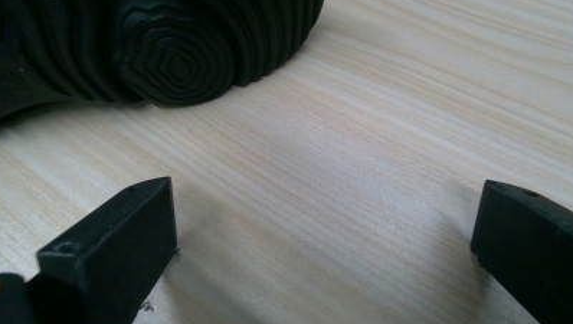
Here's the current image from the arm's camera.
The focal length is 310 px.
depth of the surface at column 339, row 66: 13.2 centimetres
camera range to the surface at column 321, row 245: 9.9 centimetres
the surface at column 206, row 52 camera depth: 10.4 centimetres
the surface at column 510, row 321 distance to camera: 8.7 centimetres
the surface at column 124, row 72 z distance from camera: 10.1 centimetres
